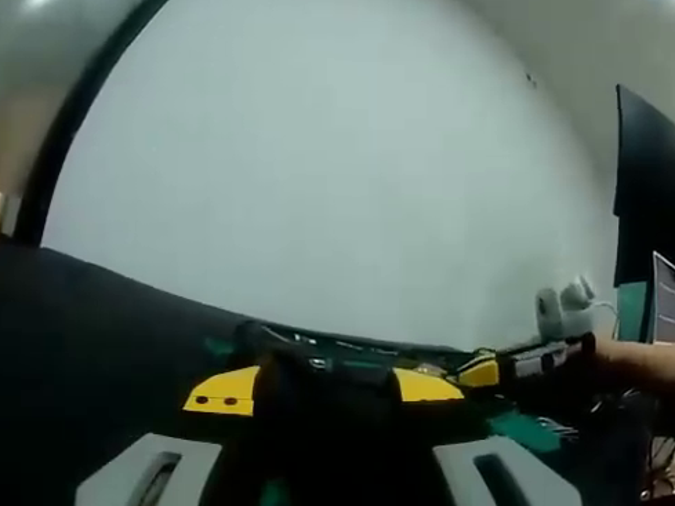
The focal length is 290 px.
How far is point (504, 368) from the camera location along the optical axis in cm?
26.5

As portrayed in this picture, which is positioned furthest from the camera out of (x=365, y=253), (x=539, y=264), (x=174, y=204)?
(x=539, y=264)

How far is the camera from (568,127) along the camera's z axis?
1474 mm

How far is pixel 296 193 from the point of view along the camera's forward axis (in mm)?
685

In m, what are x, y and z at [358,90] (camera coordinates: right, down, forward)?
(0.061, -0.473, 0.755)

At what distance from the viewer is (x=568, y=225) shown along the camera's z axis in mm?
1339

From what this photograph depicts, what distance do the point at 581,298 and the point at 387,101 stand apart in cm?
76.8

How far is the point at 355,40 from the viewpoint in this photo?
0.752 m

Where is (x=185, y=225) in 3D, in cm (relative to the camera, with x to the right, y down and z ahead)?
(-33.4, -5.8, 57.9)

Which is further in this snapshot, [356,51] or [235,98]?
[356,51]

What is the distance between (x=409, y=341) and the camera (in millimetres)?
830

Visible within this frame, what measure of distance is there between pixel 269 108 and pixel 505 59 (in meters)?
1.393

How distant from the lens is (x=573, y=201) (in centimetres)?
140.3

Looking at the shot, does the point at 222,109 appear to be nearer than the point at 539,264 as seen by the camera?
Yes

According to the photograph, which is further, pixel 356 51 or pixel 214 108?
pixel 356 51

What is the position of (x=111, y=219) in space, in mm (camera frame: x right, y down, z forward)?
(-503, -67, 502)

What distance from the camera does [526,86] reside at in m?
1.216

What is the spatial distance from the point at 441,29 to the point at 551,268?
4.194 feet

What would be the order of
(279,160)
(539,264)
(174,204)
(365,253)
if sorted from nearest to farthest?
(174,204) < (279,160) < (365,253) < (539,264)

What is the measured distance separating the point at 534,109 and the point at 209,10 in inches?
64.84

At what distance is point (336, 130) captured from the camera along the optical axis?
0.727m

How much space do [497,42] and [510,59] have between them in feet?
0.413

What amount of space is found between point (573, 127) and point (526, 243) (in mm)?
1416
